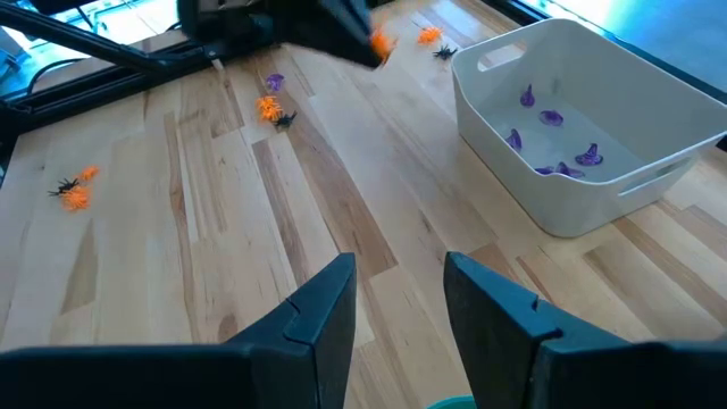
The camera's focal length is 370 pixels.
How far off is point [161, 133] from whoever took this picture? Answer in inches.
19.2 in
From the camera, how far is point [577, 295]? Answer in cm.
28.1 cm
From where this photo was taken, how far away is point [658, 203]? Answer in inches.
12.5 in
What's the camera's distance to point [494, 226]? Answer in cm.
32.9 cm
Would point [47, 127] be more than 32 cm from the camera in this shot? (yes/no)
yes
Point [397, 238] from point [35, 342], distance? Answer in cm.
33.5 cm
